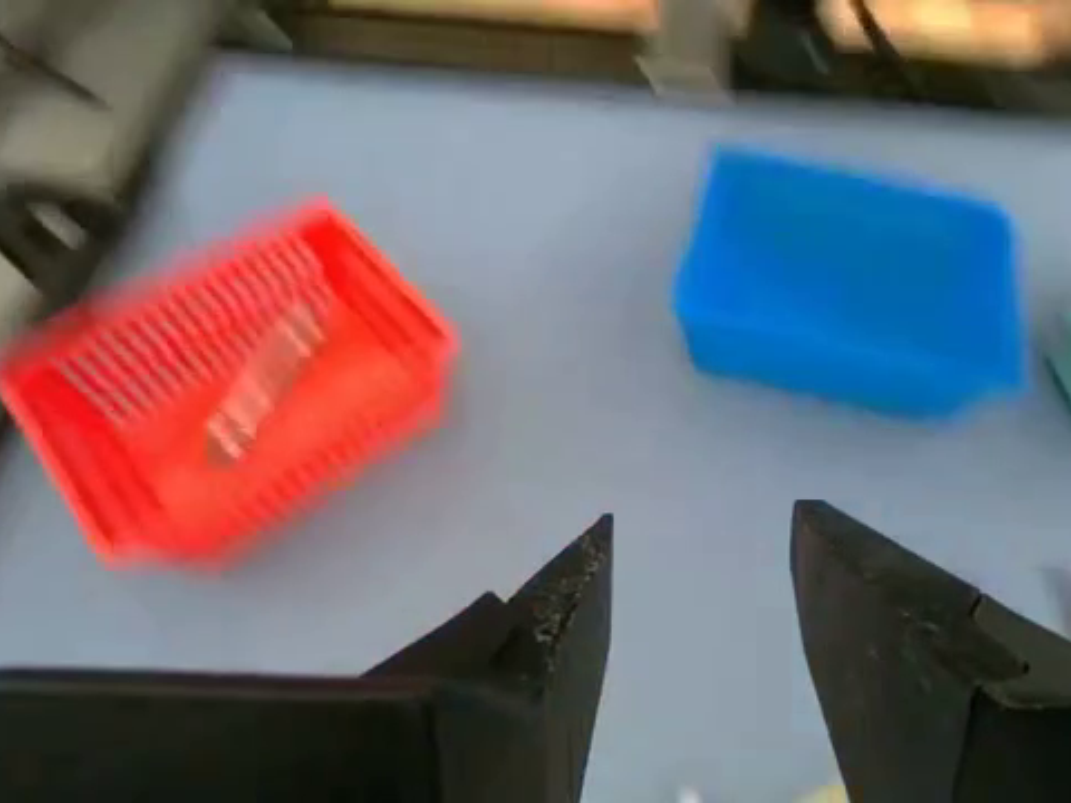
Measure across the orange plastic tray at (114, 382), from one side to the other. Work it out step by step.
Actual size ≈ 11.5 cm
Edge pixels: (173, 279), (310, 498)
Size in pixels = √((310 − 173)² + (498 − 279)²) = 258 px
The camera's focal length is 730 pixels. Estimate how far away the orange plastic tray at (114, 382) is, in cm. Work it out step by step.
Depth = focal length × actual size ÷ size in pixels = 730 × 11.5 ÷ 258 = 32.5 cm
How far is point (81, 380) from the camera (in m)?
0.310
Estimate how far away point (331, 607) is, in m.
0.296
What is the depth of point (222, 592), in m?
0.298
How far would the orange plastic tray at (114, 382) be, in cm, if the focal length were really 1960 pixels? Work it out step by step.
Depth = focal length × actual size ÷ size in pixels = 1960 × 11.5 ÷ 258 = 87.4 cm
